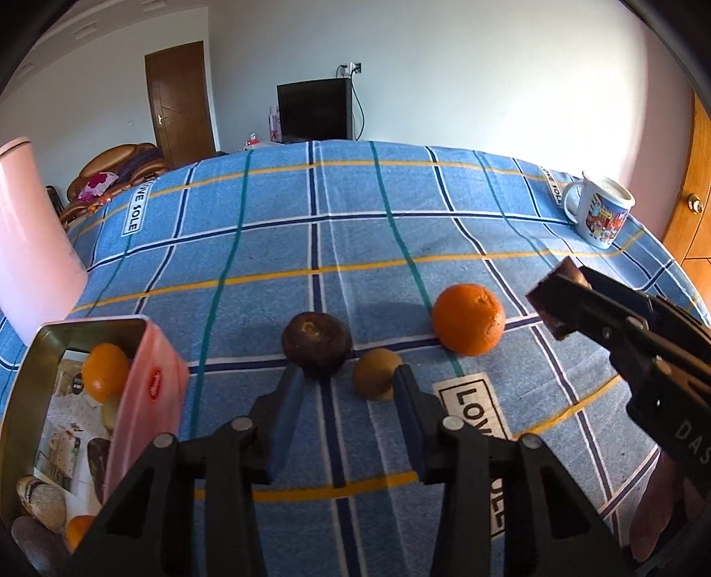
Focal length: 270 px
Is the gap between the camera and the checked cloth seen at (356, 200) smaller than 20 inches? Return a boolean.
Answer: True
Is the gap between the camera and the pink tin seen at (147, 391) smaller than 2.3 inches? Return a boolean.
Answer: False
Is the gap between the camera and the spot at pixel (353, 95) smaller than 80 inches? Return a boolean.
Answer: True
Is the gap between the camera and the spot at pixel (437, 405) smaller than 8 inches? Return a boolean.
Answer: True
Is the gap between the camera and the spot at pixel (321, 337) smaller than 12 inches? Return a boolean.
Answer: True
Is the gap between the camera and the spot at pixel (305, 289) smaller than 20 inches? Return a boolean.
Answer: True
